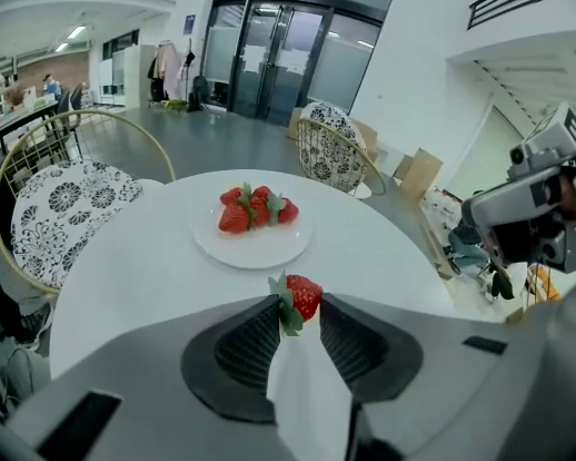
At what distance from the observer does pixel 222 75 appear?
2.744 m

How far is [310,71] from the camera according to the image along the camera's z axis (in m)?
2.355

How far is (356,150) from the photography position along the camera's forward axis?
50.6 centimetres

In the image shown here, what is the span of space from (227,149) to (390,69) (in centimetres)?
292.1

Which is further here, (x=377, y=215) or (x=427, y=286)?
(x=377, y=215)

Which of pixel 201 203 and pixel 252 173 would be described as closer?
pixel 201 203

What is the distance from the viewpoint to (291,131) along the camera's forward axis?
2737mm

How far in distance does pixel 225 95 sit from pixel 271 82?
1.185 m

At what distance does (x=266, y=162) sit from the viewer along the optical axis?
210.1 cm

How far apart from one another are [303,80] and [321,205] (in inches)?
141.43

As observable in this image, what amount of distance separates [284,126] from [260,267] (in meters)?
3.798

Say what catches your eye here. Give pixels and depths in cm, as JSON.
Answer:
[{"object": "red strawberry", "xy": [300, 295], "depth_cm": 10.7}, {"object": "white plate", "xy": [251, 246], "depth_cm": 18.2}]

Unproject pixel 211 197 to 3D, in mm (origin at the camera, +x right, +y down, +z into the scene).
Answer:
(-107, -45, 223)

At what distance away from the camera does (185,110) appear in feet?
9.180

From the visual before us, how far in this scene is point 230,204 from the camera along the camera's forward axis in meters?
0.190

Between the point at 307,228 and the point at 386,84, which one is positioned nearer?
the point at 307,228

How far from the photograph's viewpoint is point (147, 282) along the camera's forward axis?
0.129 metres

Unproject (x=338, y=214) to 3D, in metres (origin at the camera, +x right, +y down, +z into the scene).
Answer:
(0.086, -0.027, 0.276)
